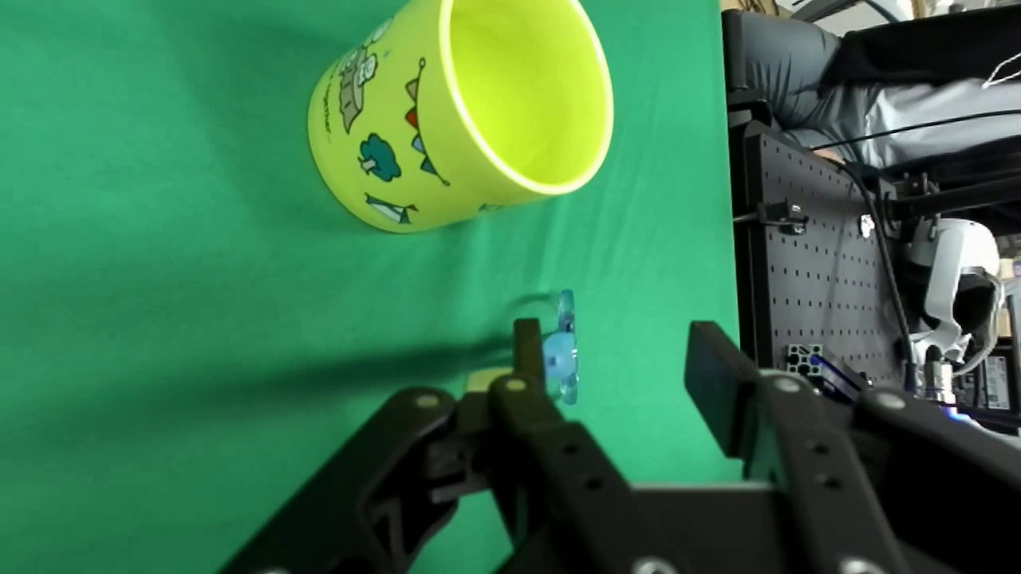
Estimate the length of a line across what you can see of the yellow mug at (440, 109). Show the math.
True size ≈ 12.3 cm
Edges: (310, 143), (606, 66)
Apparent size = √((606 - 310)² + (143 - 66)²) = 306 px
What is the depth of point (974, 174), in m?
1.062
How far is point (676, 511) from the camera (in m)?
0.091
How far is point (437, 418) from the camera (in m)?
0.114
